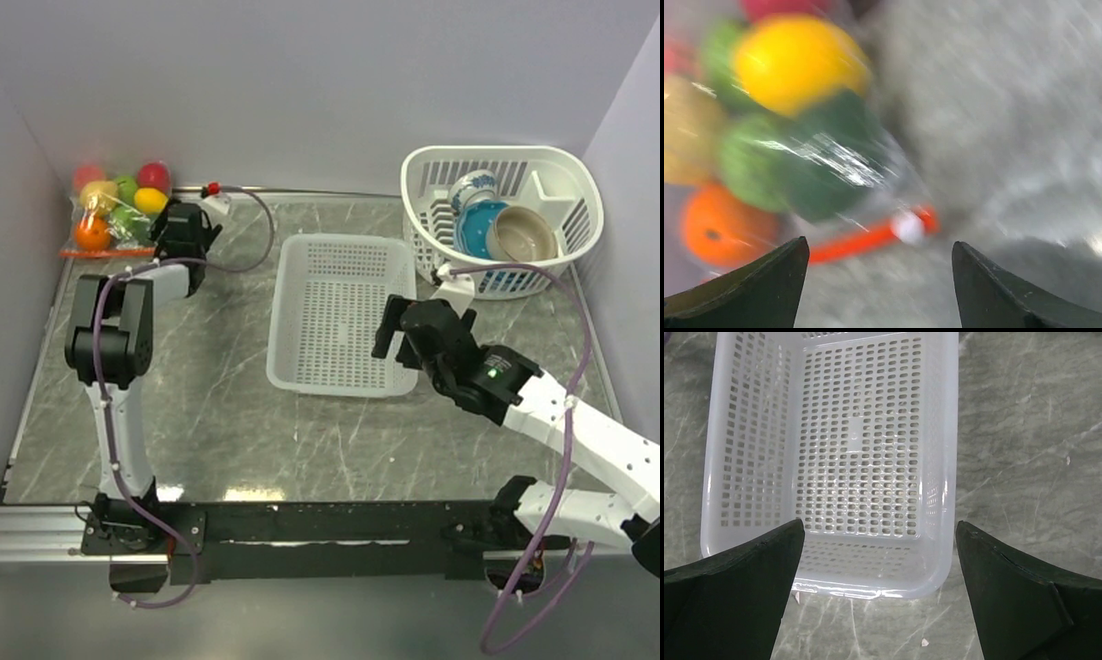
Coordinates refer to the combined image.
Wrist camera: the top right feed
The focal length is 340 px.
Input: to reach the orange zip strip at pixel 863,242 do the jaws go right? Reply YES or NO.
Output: NO.
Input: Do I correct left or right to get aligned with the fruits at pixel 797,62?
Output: left
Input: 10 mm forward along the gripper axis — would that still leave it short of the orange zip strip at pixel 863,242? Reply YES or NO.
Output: YES.
